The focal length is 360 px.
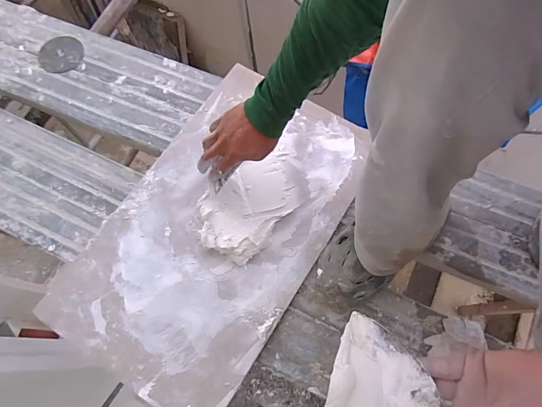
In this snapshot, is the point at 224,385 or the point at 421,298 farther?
the point at 421,298

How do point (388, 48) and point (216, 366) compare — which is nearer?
point (388, 48)

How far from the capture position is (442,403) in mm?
276

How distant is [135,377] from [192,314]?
123 mm

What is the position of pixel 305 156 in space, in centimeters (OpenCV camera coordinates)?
(6.7, -8.8, 67.7)

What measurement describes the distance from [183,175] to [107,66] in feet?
1.10

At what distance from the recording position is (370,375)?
29.8cm

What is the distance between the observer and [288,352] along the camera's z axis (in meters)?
0.57

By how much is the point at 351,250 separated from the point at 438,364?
0.30 metres

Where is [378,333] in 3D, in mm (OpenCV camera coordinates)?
(97, 116, 310)

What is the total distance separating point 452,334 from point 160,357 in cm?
47.3

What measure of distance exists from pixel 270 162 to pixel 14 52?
62.6 cm

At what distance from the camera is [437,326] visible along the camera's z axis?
1.878 feet

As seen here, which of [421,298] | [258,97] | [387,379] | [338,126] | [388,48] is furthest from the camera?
[421,298]

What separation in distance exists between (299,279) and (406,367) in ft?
1.04

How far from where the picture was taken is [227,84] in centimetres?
73.7

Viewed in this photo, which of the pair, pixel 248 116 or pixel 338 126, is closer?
pixel 248 116

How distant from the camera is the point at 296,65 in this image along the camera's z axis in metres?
0.46

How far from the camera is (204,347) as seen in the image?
1.854 ft

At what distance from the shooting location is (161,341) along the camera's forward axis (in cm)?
57.0

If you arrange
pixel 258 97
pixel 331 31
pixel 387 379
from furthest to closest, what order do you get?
pixel 258 97 → pixel 331 31 → pixel 387 379

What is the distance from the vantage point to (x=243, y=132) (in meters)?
0.54

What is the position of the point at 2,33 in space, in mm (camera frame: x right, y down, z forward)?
(-599, -378, 834)
